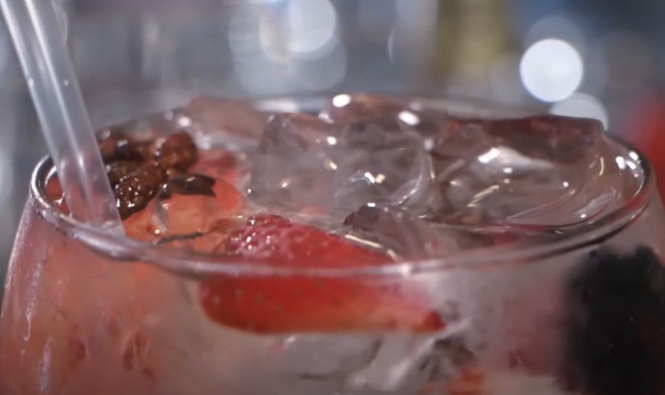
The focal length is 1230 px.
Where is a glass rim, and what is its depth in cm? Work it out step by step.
Pixel: (391, 268)
Opposite edges: (42, 217), (652, 199)
Apparent size = sqrt((652 - 42)^2 + (217 - 199)^2) = 610 px
Real size ≈ 7.5 cm
Distance from the camera = focal length * real size / apparent size = 1230 * 7.5 / 610 = 15.1 cm
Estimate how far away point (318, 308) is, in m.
0.147
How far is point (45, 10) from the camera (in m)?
0.167
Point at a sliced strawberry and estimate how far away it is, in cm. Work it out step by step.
Pixel: (311, 290)
Opposite edges: (213, 276), (439, 316)
Apparent size = sqrt((439 - 213)^2 + (316 - 276)^2) = 230 px
Real size ≈ 2.7 cm
Distance from the camera = focal length * real size / apparent size = 1230 * 2.7 / 230 = 14.4 cm
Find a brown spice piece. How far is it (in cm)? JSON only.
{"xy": [136, 187], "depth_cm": 18.4}
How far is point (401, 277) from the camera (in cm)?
14.7
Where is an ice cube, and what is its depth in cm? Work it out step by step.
Pixel: (525, 171)
Opposite edges: (435, 171), (620, 172)
Apparent size = sqrt((620 - 435)^2 + (172 - 171)^2) = 185 px
Real size ≈ 3.0 cm
Distance from the camera = focal length * real size / apparent size = 1230 * 3.0 / 185 = 19.9 cm
